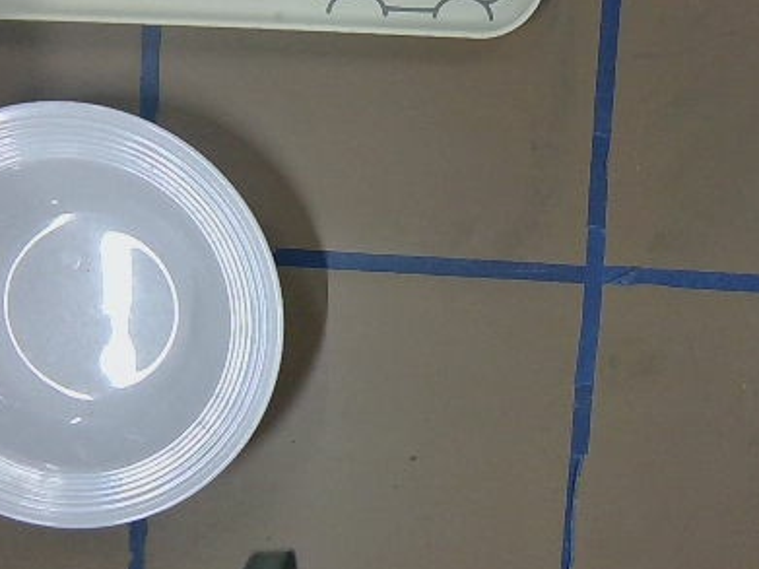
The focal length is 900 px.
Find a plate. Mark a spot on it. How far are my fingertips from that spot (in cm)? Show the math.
Where the fingertips would meet: at (567, 566), depth ≈ 16.0 cm
Plate: at (80, 290), depth ≈ 48.8 cm
Ahead = object depth − fingertip depth = 48.8 − 16.0 = 32.8 cm
Right of the fingertips ≈ -23.9 cm
Down from the fingertips ≈ -3.1 cm
Distance = √(ahead² + right² + down²) = √(32.8² + (-23.9)² + (-3.1)²) = 40.7 cm
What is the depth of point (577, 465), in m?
0.509
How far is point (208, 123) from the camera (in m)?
0.485
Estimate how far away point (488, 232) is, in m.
0.494
